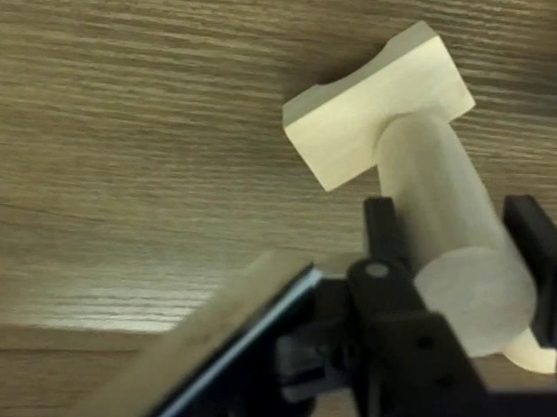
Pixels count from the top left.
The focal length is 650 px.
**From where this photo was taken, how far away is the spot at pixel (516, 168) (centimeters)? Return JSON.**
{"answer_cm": 26.8}

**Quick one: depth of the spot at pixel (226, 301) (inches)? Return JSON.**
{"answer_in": 4.8}

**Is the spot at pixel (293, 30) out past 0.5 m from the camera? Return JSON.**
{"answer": false}

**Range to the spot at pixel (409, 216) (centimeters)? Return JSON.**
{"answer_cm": 16.2}

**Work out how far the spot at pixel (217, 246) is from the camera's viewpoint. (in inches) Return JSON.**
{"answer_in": 11.4}

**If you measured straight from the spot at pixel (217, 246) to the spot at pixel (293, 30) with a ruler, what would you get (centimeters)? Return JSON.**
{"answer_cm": 10.0}

